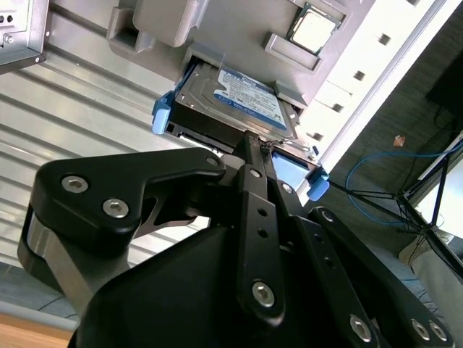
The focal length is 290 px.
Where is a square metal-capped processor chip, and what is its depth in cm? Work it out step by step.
Pixel: (314, 27)
Edges: (296, 20), (329, 38)
Size in the image = √((329 - 296)² + (38 - 20)²) = 38 px
True size ≈ 3.6 cm
Distance from the camera = focal length × true size / size in the image = 290 × 3.6 / 38 = 27.5 cm
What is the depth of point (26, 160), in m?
0.368
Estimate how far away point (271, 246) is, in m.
0.079
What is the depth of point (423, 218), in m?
1.090
